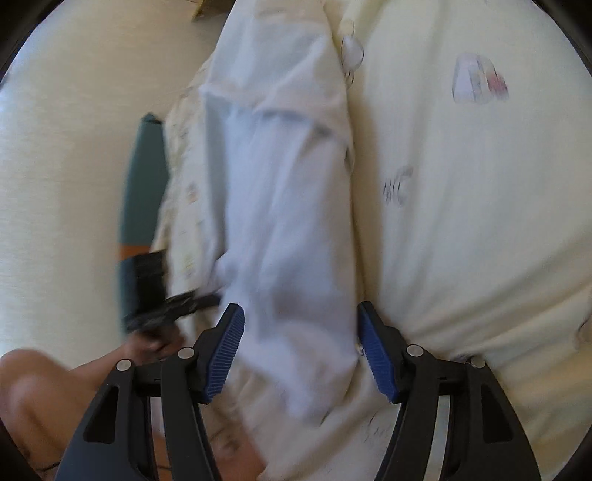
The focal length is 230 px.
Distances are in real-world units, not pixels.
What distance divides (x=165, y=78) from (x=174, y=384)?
1.055 metres

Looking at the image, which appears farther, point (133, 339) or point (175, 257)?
point (175, 257)

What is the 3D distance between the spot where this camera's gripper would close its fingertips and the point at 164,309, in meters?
0.201

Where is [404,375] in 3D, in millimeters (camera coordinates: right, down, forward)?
(42, 48, 69)

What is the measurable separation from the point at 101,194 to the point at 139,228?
0.749ft

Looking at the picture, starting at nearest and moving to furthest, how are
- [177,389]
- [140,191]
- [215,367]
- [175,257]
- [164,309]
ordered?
[177,389] → [215,367] → [164,309] → [175,257] → [140,191]

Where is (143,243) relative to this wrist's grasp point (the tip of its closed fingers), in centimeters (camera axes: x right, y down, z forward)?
(-50.8, -5.0, 52.2)

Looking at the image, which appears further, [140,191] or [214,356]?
[140,191]

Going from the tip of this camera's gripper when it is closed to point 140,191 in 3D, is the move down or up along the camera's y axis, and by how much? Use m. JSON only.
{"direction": "up", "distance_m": 0.223}

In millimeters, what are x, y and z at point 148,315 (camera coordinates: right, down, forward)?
(-183, 85, 236)

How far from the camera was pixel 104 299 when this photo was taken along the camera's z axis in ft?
2.087

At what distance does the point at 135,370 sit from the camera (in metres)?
0.069

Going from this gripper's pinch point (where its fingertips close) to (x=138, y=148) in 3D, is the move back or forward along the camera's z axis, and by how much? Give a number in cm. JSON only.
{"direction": "forward", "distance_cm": 44.8}

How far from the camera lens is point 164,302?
0.302 meters

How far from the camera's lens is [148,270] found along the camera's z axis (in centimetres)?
29.2

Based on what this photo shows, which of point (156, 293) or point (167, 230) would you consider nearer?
point (156, 293)

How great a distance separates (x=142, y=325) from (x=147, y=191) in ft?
1.873

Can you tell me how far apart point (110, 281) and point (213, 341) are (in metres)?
0.865

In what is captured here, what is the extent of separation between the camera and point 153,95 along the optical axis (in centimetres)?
62.7

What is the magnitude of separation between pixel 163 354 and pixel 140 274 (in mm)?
129

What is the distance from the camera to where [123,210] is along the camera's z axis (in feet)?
1.949

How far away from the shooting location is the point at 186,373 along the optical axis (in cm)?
7.1

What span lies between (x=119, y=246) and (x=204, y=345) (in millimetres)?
776

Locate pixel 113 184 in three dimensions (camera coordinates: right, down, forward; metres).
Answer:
(-0.658, -0.229, 0.614)

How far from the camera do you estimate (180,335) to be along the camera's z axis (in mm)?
311

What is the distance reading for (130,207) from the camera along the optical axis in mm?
605

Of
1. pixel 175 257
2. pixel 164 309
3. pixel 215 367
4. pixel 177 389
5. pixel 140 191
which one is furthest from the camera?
pixel 140 191
